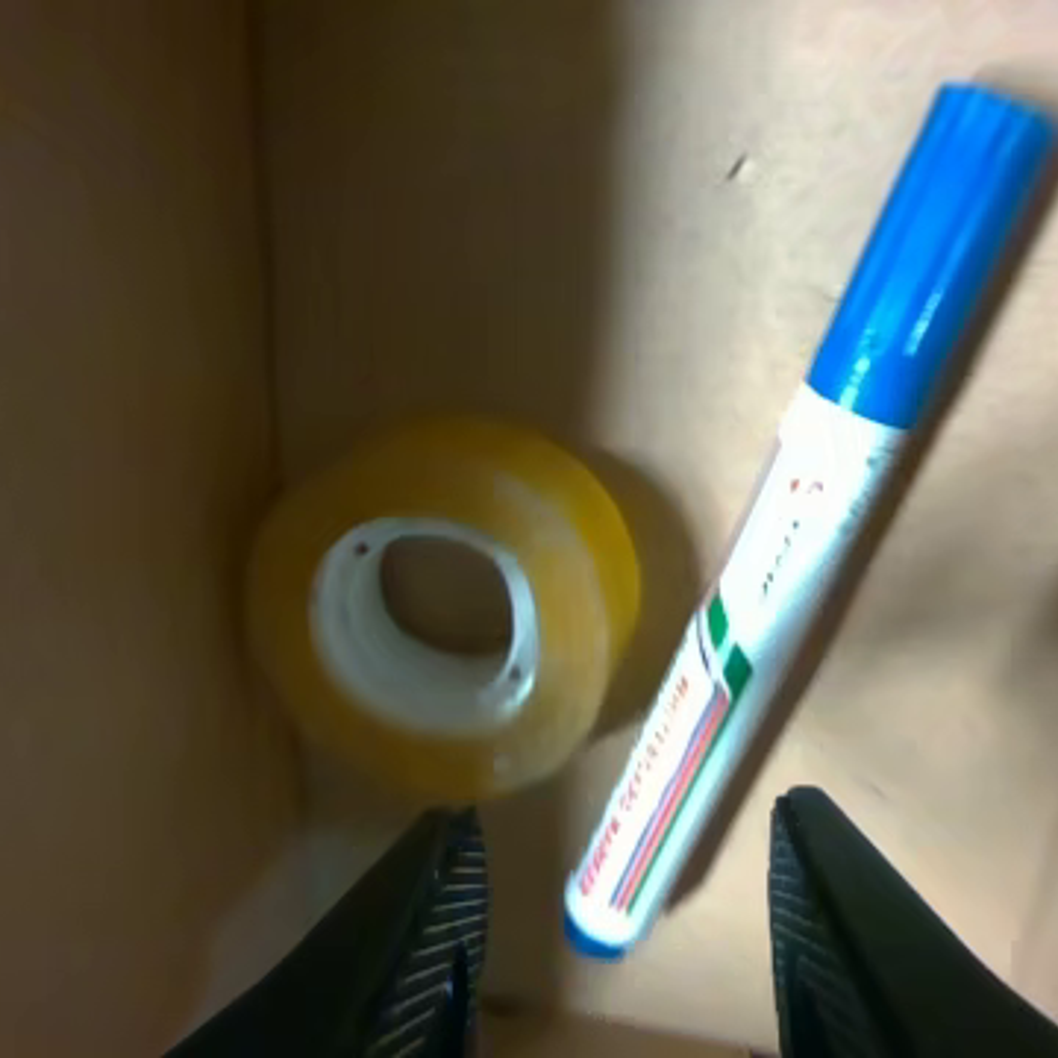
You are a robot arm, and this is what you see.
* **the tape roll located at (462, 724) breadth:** 2.2 inches
